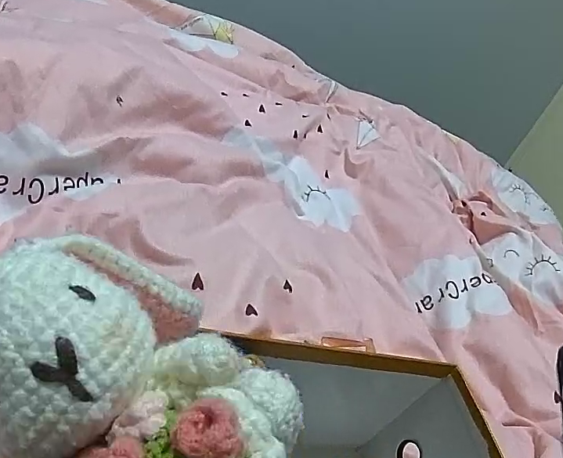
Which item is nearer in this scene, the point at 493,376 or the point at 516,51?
the point at 493,376

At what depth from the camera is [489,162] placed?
4.146 feet

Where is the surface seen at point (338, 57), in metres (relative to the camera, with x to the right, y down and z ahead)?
(0.239, -0.677, 2.236)

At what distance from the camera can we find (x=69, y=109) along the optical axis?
536mm

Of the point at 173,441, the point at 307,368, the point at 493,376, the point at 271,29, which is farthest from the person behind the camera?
the point at 271,29

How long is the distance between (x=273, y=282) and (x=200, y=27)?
682mm

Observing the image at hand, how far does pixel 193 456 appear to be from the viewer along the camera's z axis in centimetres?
11.4

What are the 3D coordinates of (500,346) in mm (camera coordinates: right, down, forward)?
(251, 122, 620)

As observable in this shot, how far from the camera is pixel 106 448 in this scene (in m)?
0.11

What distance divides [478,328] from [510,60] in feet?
6.99

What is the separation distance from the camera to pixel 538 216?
1.18 meters

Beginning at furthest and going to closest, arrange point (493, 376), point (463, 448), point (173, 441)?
1. point (493, 376)
2. point (463, 448)
3. point (173, 441)

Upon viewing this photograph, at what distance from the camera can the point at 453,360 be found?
618 millimetres

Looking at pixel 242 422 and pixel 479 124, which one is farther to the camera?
pixel 479 124

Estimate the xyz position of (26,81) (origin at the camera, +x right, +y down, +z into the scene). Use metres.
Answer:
(-0.233, -0.147, 0.505)

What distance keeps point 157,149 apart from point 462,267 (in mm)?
387

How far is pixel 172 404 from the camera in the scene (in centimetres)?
12.7

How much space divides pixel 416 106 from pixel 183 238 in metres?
2.12

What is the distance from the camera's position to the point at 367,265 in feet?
2.25

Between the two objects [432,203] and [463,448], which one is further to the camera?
[432,203]

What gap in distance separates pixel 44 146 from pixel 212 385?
1.451ft

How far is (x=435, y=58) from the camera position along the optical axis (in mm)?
2329

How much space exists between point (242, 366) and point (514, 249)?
814 millimetres
